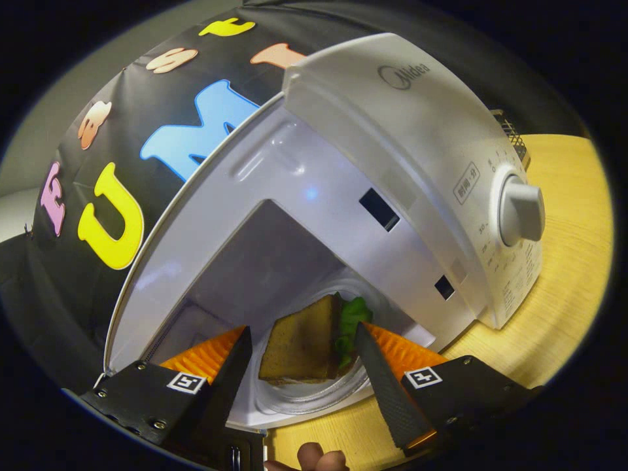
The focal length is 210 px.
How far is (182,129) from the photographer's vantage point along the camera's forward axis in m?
0.44

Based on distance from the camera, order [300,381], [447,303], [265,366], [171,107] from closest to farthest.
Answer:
[447,303]
[300,381]
[265,366]
[171,107]

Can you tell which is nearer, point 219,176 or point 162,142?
point 219,176

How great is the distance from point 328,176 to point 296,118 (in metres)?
0.03

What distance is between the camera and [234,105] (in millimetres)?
444

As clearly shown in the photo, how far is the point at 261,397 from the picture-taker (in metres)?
0.20

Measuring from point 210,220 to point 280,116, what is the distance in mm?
58

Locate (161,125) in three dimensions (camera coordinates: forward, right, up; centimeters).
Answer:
(42.2, -43.5, 37.8)

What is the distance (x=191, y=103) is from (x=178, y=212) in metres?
0.62

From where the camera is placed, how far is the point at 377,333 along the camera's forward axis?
11.4 cm

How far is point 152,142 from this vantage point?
429mm

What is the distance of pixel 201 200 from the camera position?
8.0 centimetres

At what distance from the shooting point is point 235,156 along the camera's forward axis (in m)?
0.08

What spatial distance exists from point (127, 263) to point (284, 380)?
2.118ft

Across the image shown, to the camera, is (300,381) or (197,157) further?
(197,157)

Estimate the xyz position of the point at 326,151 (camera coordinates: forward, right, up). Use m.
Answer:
(0.082, 0.006, 0.040)

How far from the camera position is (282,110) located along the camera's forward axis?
7.4cm

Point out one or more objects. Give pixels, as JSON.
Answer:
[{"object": "big round knob", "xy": [522, 212]}, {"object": "glass turntable", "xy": [309, 396]}, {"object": "sandwich", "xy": [306, 343]}, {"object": "light wooden table", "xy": [564, 275]}]
